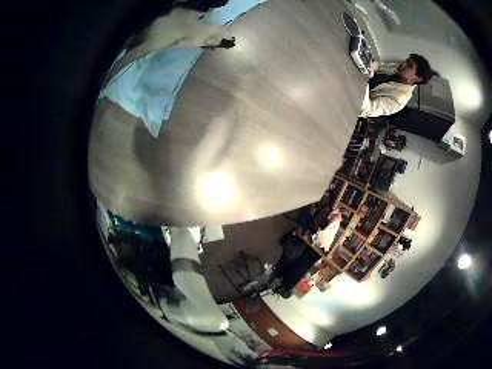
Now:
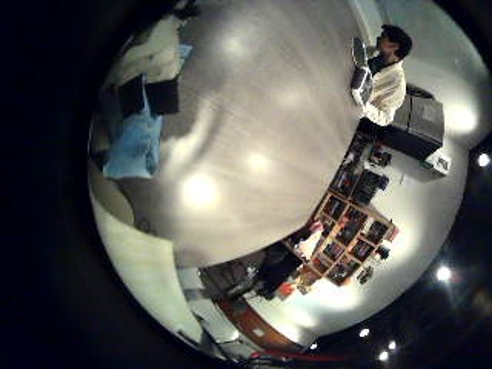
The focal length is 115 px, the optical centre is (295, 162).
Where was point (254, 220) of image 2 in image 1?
[262, 165]
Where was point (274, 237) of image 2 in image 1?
[286, 202]
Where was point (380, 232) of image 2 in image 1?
[401, 220]
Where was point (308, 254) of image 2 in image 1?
[326, 245]
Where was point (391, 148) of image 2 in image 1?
[405, 131]
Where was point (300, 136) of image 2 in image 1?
[305, 78]
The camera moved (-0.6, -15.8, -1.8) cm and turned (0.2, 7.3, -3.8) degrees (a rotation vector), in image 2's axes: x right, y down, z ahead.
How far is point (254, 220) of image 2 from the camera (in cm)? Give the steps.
Same point in image 1: (262, 165)
Lens distortion: too large to triangulate
Depth by eye ≈ 28.5 cm
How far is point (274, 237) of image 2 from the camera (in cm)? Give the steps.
Same point in image 1: (286, 202)
Lens distortion: too large to triangulate
Depth by eye ≈ 40.4 cm
